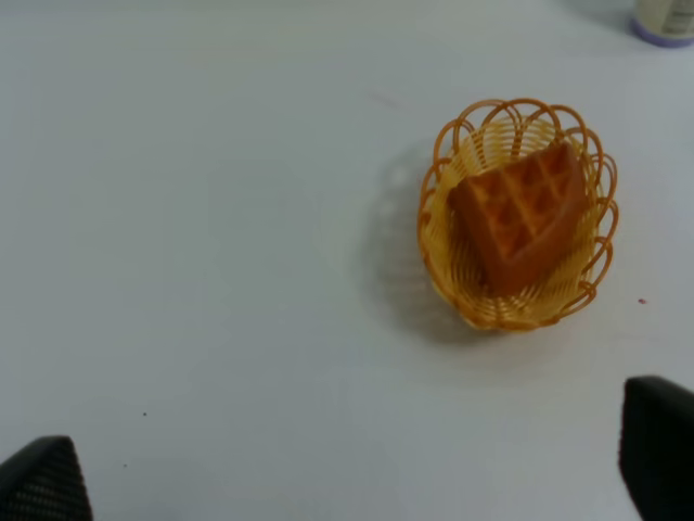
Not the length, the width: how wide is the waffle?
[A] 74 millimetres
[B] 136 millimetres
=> A
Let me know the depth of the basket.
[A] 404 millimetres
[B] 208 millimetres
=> A
